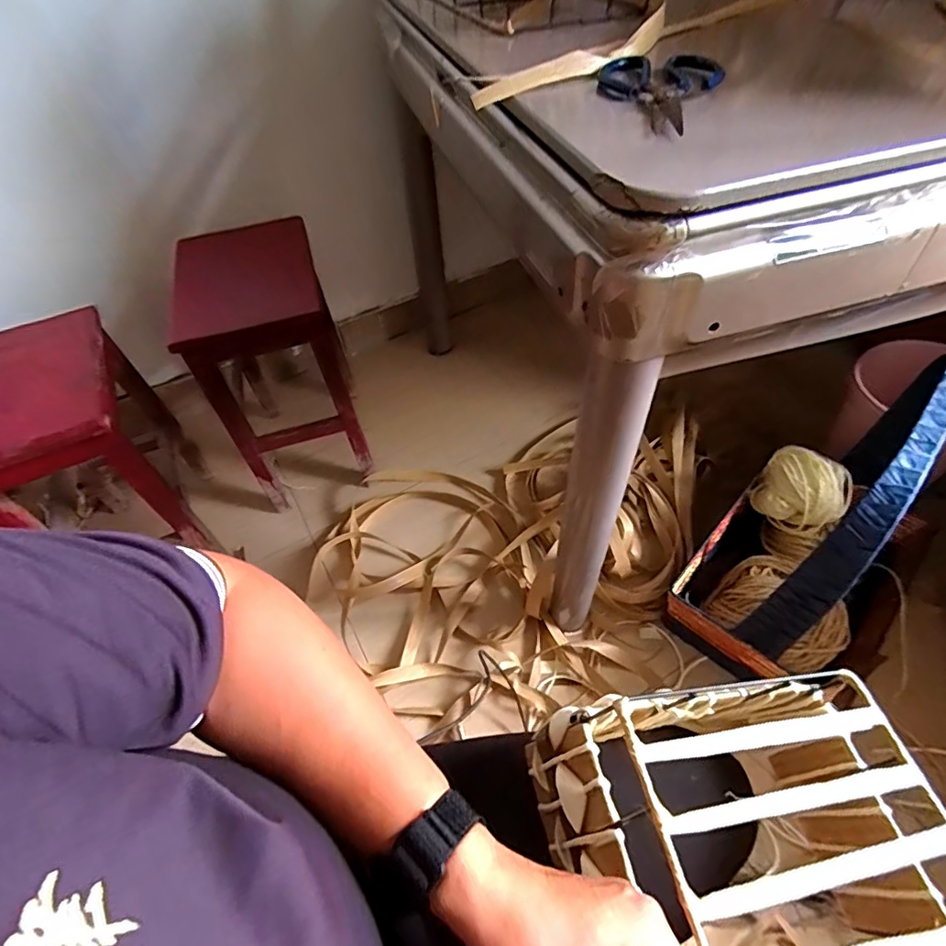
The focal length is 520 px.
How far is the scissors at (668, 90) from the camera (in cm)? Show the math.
Edge pixels: (596, 76), (725, 76)
True span across the line of sight ≈ 10.6 cm
Span in pixels = 725 - 596 = 129 px
Distance from the camera = focal length * true span / span in pixels = 520 * 10.6 / 129 = 42.7 cm
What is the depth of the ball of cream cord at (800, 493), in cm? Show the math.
Edge pixels: (761, 471), (846, 513)
True span across the line of sight ≈ 16.7 cm
Span in pixels = sqrt((846 - 761)^2 + (513 - 471)^2) = 95 px
Distance from the camera = focal length * true span / span in pixels = 520 * 16.7 / 95 = 91.4 cm
